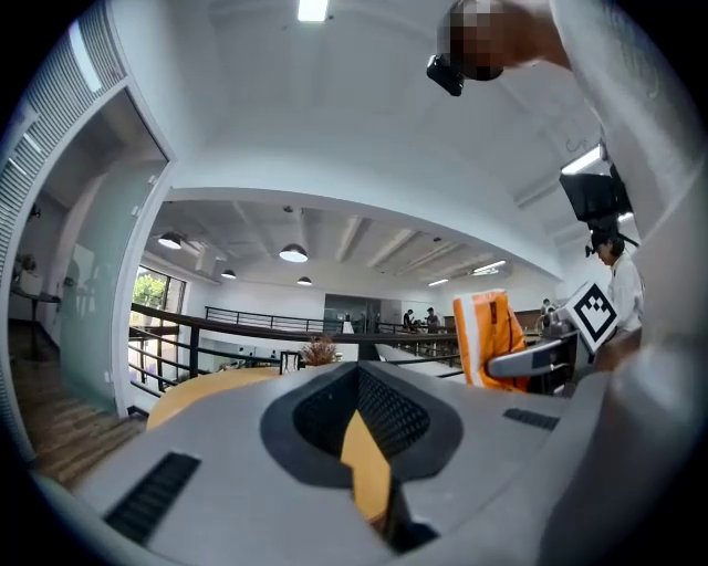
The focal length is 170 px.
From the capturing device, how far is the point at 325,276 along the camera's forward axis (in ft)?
19.98

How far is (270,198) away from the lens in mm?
1317

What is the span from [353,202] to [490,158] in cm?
260.1

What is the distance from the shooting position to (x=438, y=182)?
1756 millimetres

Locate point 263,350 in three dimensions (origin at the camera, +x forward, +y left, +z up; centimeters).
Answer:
(501.5, 305.5, -232.8)

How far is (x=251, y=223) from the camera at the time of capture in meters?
3.83

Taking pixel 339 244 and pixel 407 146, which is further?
pixel 339 244

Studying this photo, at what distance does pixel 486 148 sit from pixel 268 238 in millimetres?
5610

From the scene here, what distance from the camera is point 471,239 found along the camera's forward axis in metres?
1.76

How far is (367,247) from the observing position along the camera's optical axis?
17.981ft

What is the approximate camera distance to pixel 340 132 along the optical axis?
61.94 inches

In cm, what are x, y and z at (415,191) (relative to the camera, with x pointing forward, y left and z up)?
(160.8, -65.7, 97.7)

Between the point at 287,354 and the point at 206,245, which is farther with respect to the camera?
the point at 206,245

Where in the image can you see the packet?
(487, 336)

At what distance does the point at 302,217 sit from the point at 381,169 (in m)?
2.63

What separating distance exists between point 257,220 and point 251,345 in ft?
12.91

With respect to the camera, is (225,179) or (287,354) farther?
(225,179)

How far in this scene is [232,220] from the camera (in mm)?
3695
